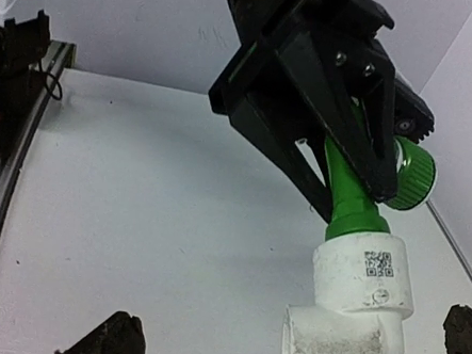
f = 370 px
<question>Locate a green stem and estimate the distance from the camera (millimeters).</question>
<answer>355,191, 149 mm</answer>
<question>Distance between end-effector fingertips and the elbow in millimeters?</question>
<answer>22</answer>
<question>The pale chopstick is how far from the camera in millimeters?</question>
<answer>no pale chopstick in this image</answer>
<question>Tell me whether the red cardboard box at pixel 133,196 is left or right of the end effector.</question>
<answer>red cardboard box not found</answer>
